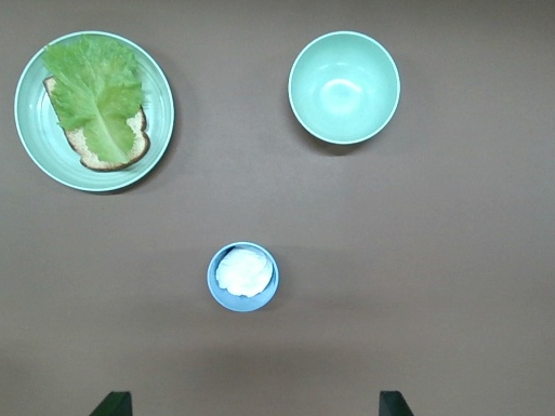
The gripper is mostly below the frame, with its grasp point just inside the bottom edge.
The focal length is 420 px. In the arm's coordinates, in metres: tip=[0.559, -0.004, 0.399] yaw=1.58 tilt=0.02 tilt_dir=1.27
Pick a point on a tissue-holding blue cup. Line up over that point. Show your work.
Tissue-holding blue cup: at (238, 303)
Spot straight below the gripper: (270, 263)
Error right in the image ~ -0.041 m
Error up in the image ~ -0.051 m
Image right, in the arm's axes = (cos(yaw), sin(yaw)) = (cos(1.58), sin(1.58)) = (-0.009, 1.000)
Image up, in the arm's axes = (-sin(yaw), cos(yaw)) = (-1.000, -0.009)
Move = error right * image right + error up * image up = -0.041 * (-0.009, 1.000) + (-0.051) * (-1.000, -0.009) = (0.051, -0.041) m
Target = tip + move = (0.559, -0.004) + (0.051, -0.041) = (0.610, -0.045) m
Distance to move = sqrt(0.051**2 + (-0.041)**2) = 0.065 m
Already lined up (within 0.02 m)? 0.065 >= 0.02, so no
